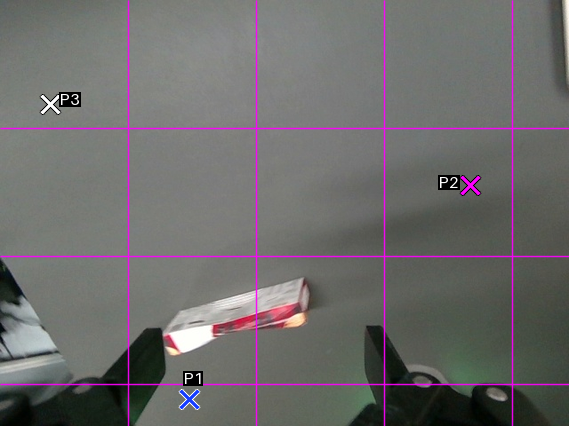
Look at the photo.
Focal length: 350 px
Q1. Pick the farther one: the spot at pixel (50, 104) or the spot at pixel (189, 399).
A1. the spot at pixel (189, 399)

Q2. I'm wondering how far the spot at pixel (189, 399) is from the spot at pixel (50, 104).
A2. about 0.593 metres

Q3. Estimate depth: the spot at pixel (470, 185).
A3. about 0.507 metres

